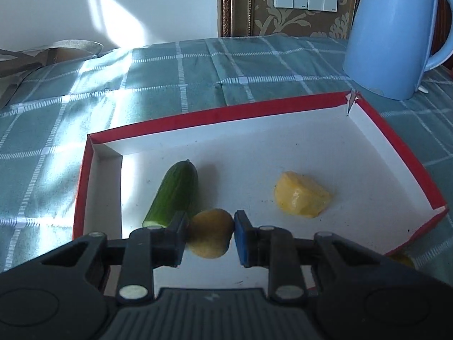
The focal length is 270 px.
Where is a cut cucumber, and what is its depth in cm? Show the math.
Location: (179, 184)
Endpoints: (157, 189), (192, 206)
Span in the image = √((192 - 157)² + (206 - 189)²) = 39 px
Real span ≈ 3.0 cm
Distance = focal length · real span / span in the image = 270 · 3.0 / 39 = 20.8 cm
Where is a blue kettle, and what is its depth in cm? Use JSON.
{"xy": [387, 54], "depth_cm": 33.5}
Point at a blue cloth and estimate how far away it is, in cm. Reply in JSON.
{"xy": [5, 204], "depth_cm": 22.2}
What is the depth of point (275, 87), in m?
0.372
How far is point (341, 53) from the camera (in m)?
0.478
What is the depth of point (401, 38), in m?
0.309
